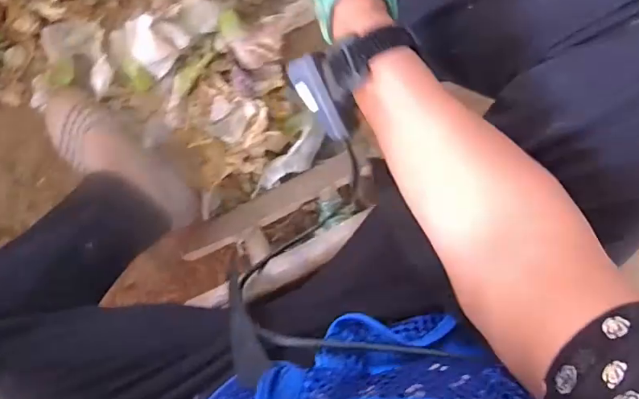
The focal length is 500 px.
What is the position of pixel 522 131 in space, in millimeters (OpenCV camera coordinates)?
(131, -40, 299)

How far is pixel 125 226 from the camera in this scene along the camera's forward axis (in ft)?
1.575

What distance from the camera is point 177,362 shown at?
365 millimetres

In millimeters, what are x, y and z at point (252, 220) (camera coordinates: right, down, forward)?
(-80, 26, 598)

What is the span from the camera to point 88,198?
1.647 ft

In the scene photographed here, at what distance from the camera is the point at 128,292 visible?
0.638 m

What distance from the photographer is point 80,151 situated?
53.3cm

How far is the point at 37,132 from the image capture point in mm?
555

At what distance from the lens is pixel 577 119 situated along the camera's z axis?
26.4 cm

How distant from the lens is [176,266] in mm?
621

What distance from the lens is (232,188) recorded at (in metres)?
0.586

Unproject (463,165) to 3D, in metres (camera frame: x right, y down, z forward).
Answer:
(0.079, -0.017, 0.262)
